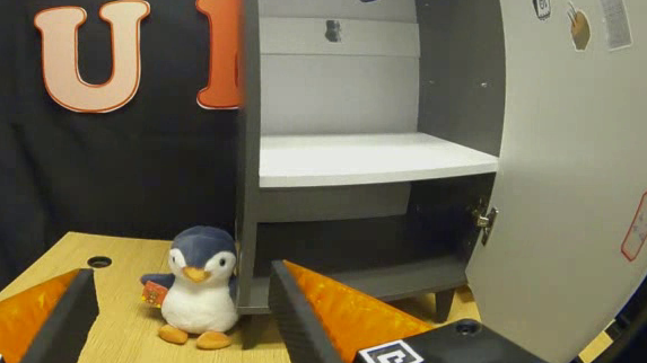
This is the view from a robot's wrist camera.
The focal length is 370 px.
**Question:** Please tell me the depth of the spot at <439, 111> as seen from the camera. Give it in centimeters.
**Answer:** Around 67.3 cm

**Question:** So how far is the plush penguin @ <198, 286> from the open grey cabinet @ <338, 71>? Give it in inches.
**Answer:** Around 19.7 in

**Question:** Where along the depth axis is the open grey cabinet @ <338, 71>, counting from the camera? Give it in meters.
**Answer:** Around 0.681 m

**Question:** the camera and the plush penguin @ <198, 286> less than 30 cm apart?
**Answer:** No

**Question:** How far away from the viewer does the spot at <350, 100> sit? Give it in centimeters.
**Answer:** Around 70.8 cm

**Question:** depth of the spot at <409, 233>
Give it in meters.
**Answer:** Around 0.714 m

